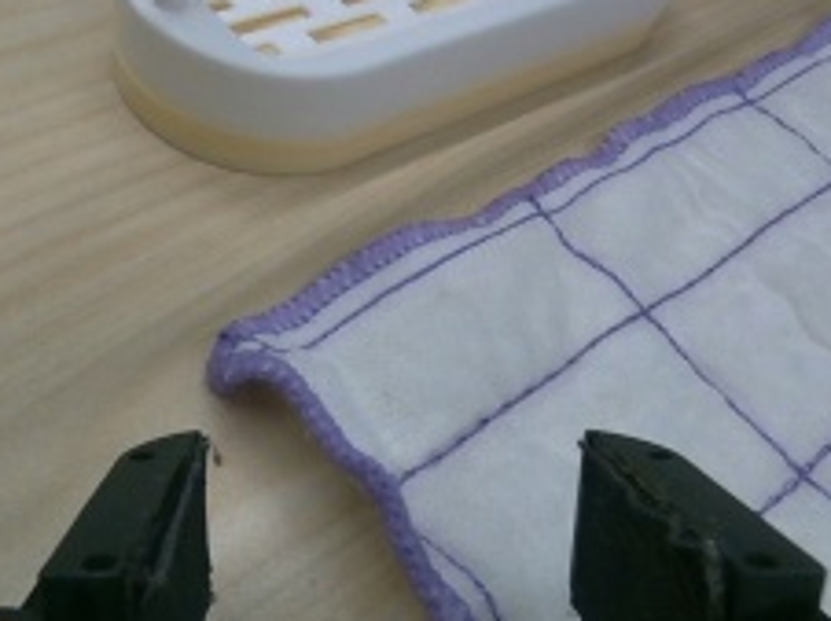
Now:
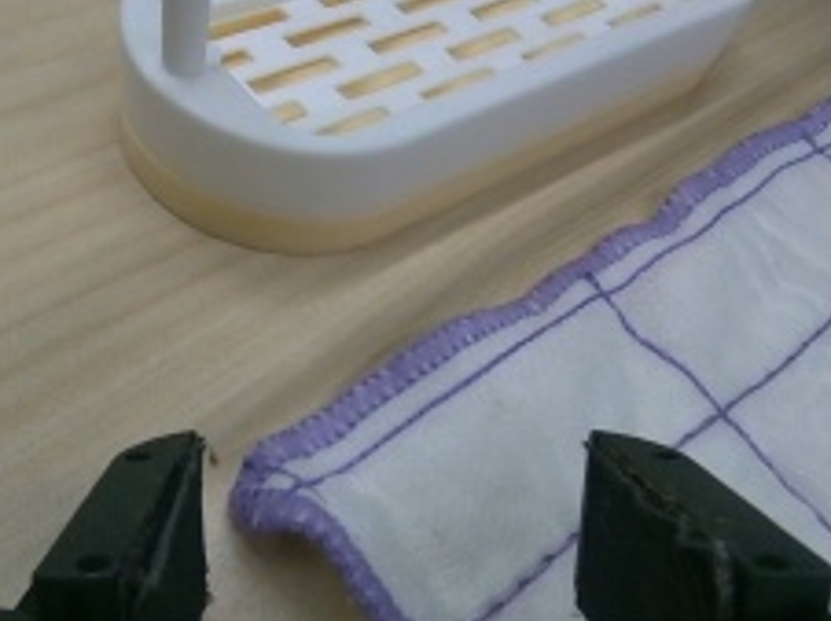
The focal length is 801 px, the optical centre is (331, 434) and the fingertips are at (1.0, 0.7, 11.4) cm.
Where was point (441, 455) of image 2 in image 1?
[391, 333]
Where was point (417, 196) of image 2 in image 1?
[377, 124]
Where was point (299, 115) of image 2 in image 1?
[273, 53]
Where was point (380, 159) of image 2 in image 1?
[342, 84]
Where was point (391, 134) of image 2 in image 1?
[352, 61]
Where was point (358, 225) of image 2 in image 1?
[324, 150]
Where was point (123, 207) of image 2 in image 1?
[115, 132]
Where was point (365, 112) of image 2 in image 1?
[332, 49]
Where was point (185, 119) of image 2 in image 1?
[170, 45]
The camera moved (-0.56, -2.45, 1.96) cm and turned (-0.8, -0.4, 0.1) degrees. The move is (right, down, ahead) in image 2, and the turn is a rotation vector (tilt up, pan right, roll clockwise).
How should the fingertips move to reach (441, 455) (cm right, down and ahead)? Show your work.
Match in image 1: (391, 333)
Lens distortion: small
With the camera's turn undone = (391, 333) rotated by (0.8, 0.4, -0.1) degrees = (397, 321)
Parallax in y = 321 - 455 = -134 px
Pixels from centre = 321 - 434 = -113 px
Depth = (focal length * move down - pixels from centre * move ahead) / parallax = (801 * (-2.45) - (-113) * 1.96) / (-134) = (-1962.45 - (-221.48)) / (-134) = -1740.97 / (-134) = 13.0 cm
Right of the camera = (x - centre x) * depth / focal length = (441 - 331) * 13.0 / 801 = 1.8 cm
Down from the camera = (y - centre y) * depth / focal length = (455 - 434) * 13.0 / 801 = 0.3 cm
From the fingertips = (right, down, depth) - fingertips = (1.8, 0.3, 13.0) - (1.0, 0.7, 11.4) = (0.8, -0.4, 1.6) cm
If I closed now, would that point be between the fingertips? no
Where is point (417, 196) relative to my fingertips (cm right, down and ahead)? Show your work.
Match in image 1: (377, 124)
Lens distortion: small
With the camera's turn undone = (377, 124) rotated by (0.8, 0.4, -0.1) degrees = (382, 111)
Parallax in y = 111 - 196 = -85 px
Pixels from centre = 111 - 434 = -323 px
Depth = (focal length * move down - pixels from centre * move ahead) / parallax = (801 * (-2.45) - (-323) * 1.96) / (-85) = (-1962.45 - (-633.08)) / (-85) = -1329.37 / (-85) = 15.6 cm
Right of the camera = (x - centre x) * depth / focal length = (417 - 331) * 15.6 / 801 = 1.7 cm
Down from the camera = (y - centre y) * depth / focal length = (196 - 434) * 15.6 / 801 = -4.6 cm
From the fingertips = (right, down, depth) - fingertips = (1.7, -4.6, 15.6) - (1.0, 0.7, 11.4) = (0.7, -5.3, 4.2) cm
If I closed now, would that point be between the fingertips? no
